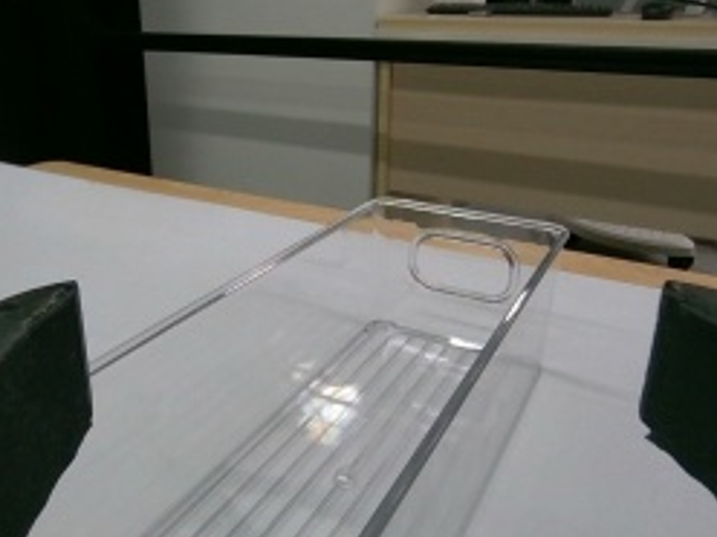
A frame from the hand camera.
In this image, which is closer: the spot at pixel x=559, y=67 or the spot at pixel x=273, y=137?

the spot at pixel x=559, y=67

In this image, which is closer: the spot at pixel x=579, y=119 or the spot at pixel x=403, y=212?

the spot at pixel x=403, y=212

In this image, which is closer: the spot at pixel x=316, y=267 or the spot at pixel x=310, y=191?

the spot at pixel x=316, y=267

